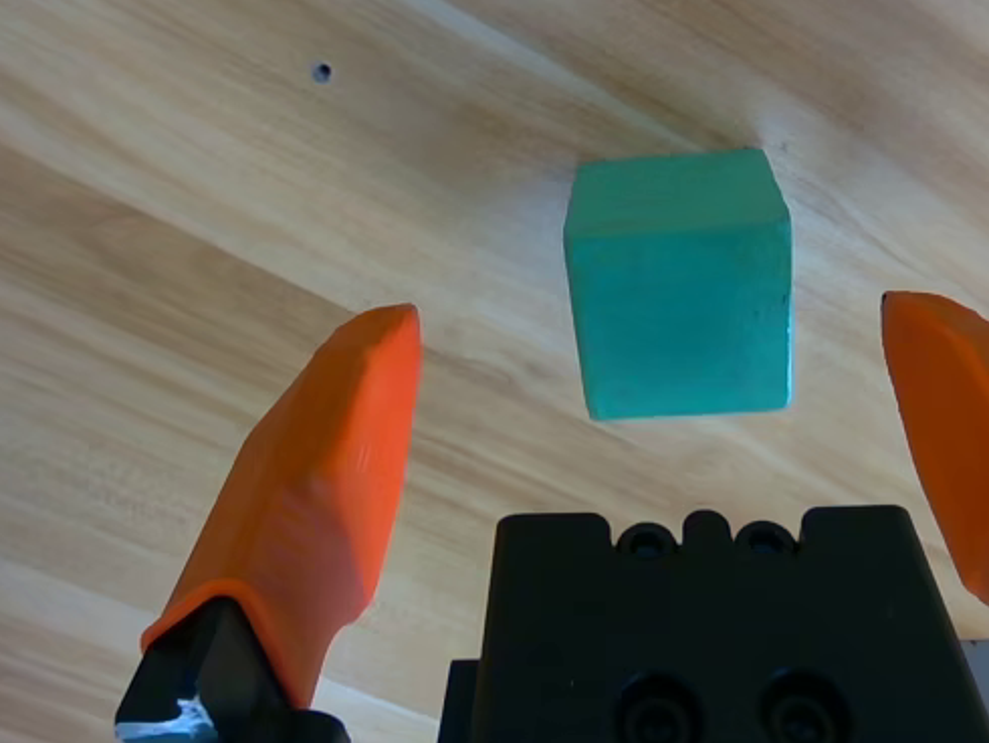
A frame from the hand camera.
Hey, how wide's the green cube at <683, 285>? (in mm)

40 millimeters

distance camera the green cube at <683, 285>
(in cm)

14.3 centimeters

